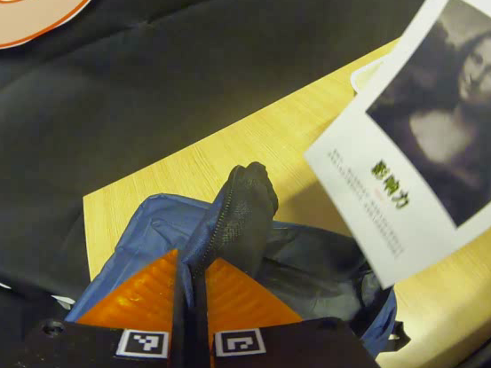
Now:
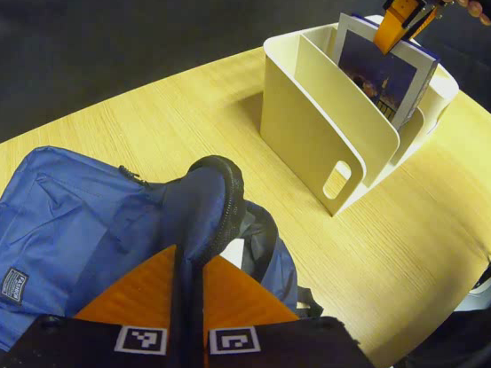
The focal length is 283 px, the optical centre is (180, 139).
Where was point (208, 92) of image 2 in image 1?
[297, 126]
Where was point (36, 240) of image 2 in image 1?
hidden
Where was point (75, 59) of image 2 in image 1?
[165, 106]
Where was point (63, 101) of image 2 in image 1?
[157, 146]
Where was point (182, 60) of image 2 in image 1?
[268, 94]
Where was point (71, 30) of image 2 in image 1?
[157, 79]
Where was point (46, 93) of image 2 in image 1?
[140, 140]
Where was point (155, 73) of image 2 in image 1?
[244, 109]
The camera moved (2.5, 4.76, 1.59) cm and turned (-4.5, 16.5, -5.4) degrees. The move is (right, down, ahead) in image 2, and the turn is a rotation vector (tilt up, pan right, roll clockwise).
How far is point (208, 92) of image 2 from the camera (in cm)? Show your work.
Same point in image 1: (297, 126)
Lens distortion: too large to triangulate
Depth by eye ≈ 59.8 cm
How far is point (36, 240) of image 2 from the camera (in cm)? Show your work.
Same point in image 1: hidden, so can't triangulate
Depth by eye ≈ 29.0 cm
